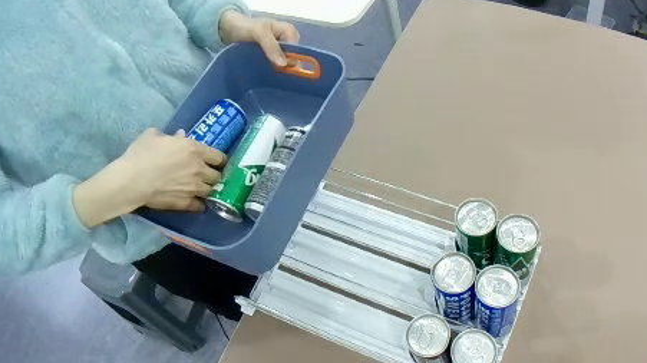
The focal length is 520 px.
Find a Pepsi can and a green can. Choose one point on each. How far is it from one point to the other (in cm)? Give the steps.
Pepsi can: at (497, 283), depth ≈ 57.2 cm
Green can: at (474, 218), depth ≈ 61.3 cm
Gap across the image ≈ 7.7 cm
Depth gap = 61.3 - 57.2 = 4.1 cm
Distance = √(gap across the image² + depth gap²) = √(7.7² + 4.1²) = 8.7 cm
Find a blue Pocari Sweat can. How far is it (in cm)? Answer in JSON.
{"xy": [223, 125], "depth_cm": 61.2}
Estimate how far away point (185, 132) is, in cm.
62.8
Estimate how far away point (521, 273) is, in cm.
62.8
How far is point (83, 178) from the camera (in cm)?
58.5
